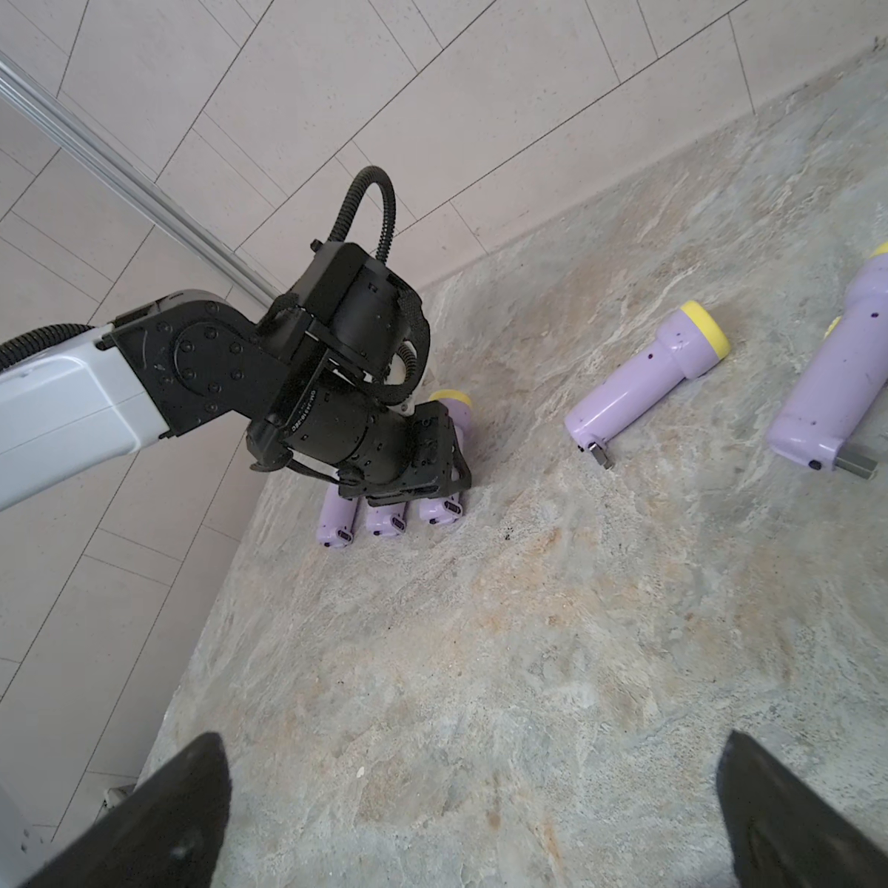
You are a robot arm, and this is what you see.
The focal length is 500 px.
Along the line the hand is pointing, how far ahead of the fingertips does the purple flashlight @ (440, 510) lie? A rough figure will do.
Something like 13 inches.
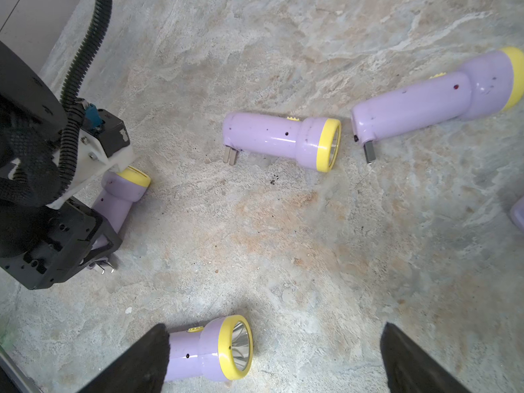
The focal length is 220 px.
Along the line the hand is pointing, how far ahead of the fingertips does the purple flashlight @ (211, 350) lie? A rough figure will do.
Something like 2 inches.
